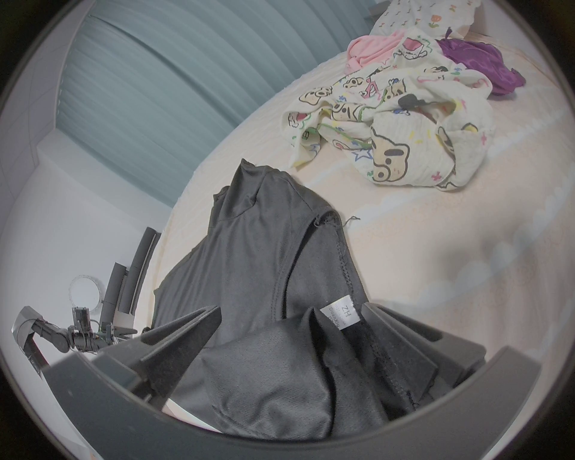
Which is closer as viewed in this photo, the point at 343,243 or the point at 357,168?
the point at 343,243

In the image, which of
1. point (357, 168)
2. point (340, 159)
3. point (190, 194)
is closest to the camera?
point (357, 168)

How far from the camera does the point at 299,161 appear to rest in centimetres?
20.3

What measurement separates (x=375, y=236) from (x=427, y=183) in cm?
6.2

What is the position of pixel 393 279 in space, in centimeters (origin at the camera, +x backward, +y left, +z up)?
(-9.3, -7.4, -3.4)

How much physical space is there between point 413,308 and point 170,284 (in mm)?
468

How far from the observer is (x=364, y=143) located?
138 millimetres

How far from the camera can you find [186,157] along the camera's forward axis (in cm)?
154.4

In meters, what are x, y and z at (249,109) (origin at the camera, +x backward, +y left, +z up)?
(-1.164, 0.342, 1.084)

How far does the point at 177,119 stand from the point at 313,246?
6.218 feet

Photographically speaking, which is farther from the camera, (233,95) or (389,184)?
(233,95)

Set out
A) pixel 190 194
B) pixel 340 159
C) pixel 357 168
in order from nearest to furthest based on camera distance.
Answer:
pixel 357 168, pixel 340 159, pixel 190 194

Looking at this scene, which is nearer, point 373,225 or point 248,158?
point 373,225

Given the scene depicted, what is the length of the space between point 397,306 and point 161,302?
0.521m

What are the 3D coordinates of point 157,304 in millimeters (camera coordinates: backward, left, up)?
(-355, 393, -223)

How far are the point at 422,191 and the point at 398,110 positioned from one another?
0.074 meters

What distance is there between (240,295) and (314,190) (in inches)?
5.96

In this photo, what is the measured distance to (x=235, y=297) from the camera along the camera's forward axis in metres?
0.173

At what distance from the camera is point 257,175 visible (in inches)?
10.42

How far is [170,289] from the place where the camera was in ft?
1.052

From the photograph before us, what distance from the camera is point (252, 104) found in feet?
3.698

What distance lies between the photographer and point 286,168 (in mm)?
241

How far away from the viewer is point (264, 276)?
0.160m
